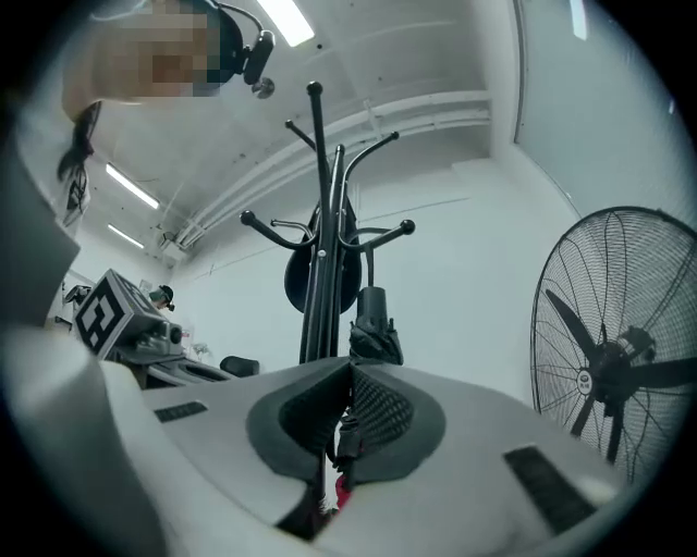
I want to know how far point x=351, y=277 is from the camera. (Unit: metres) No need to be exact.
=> Its depth is about 0.28 metres.
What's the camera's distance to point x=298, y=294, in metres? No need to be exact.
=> Maybe 0.27 metres.
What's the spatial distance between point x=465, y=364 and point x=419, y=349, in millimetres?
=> About 250 millimetres apart.
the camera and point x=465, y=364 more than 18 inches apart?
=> Yes
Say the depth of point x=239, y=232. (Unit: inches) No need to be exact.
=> About 88 inches from the camera.
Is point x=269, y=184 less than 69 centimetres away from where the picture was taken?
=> No
